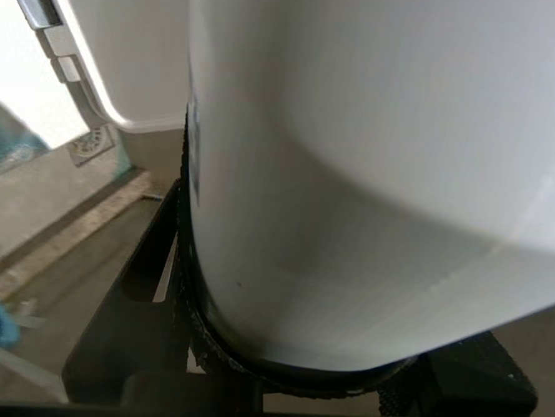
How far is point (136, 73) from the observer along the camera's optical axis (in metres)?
0.283

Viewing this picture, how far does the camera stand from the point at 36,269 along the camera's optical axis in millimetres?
706

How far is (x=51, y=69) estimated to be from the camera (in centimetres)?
30.3

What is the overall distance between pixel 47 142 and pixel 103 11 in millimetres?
121

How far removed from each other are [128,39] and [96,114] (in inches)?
3.33

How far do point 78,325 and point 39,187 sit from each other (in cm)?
29.0

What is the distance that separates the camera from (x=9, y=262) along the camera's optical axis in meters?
0.673

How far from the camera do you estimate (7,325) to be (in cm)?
55.5

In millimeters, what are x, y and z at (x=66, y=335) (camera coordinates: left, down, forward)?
(424, 254, 764)

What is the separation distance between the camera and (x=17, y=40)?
0.916ft

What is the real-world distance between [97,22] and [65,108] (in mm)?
87

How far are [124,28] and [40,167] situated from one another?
57.3cm

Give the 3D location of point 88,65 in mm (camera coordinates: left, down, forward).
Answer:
(143, -108, 290)

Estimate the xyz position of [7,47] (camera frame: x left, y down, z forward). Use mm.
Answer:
(199, -119, 276)

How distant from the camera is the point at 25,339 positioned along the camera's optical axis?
2.256 ft

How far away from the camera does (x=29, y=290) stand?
0.688 meters

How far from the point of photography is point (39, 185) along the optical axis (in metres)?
0.713

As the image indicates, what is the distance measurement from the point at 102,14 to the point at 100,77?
4.9cm
